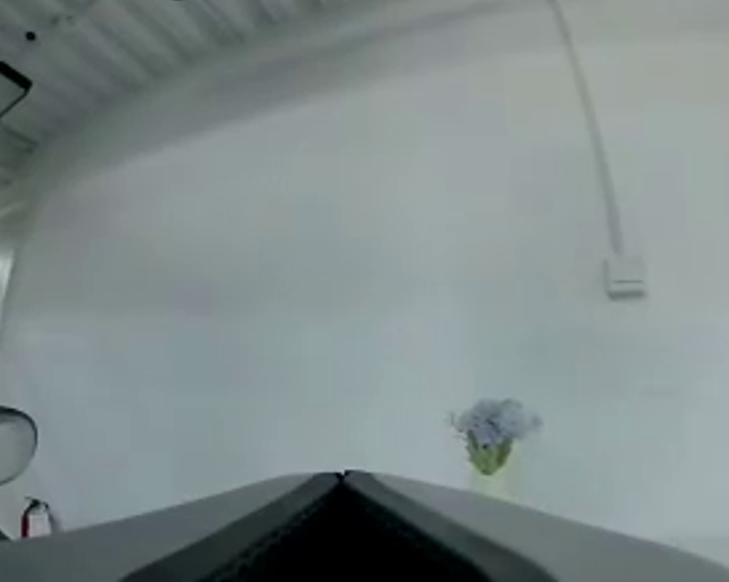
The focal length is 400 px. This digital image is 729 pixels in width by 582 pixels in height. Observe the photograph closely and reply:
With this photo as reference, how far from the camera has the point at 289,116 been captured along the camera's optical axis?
1373 millimetres

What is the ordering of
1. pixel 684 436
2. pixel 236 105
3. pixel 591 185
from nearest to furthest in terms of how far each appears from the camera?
pixel 684 436 < pixel 591 185 < pixel 236 105

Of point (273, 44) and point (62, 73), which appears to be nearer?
point (273, 44)

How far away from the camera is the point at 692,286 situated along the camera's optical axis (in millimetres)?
795

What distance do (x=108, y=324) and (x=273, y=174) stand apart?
0.932 meters

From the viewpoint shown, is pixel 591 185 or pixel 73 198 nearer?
pixel 591 185

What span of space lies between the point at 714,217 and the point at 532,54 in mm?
702

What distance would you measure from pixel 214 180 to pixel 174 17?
866 millimetres

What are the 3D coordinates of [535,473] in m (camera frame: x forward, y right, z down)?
(0.834, 0.386, 0.413)

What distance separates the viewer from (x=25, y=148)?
2.344 meters

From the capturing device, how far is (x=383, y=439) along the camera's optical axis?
3.212ft

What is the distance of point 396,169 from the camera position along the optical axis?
1.154 m

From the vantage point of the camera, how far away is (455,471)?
2.947 feet

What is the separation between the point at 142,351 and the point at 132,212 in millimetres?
653

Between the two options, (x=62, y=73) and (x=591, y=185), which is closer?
(x=591, y=185)

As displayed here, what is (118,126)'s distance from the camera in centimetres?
184.9

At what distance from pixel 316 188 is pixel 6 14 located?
71.63 inches

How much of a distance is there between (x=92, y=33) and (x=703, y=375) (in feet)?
8.610

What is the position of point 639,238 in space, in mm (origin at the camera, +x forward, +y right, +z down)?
(866, 666, -120)

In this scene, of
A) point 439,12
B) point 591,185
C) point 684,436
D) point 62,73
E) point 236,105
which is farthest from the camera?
point 62,73

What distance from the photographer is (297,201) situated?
1.256 m

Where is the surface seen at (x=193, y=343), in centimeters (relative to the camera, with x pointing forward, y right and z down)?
(127.7, -57.2, 17.9)

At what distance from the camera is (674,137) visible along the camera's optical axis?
0.877m
